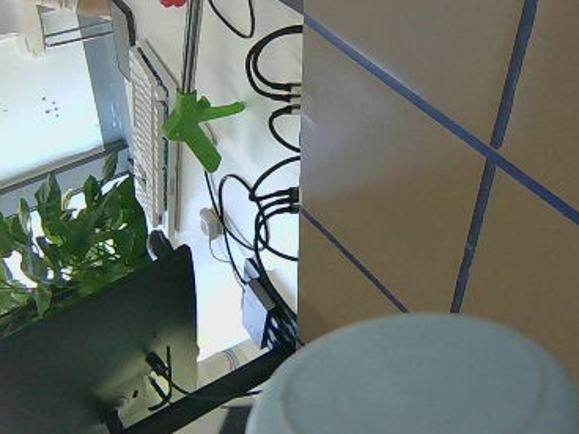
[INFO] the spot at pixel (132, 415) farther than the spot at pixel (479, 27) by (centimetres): 70.4
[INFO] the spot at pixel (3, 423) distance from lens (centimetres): 101.0
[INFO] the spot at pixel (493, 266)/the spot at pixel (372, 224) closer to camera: spot at pixel (493, 266)
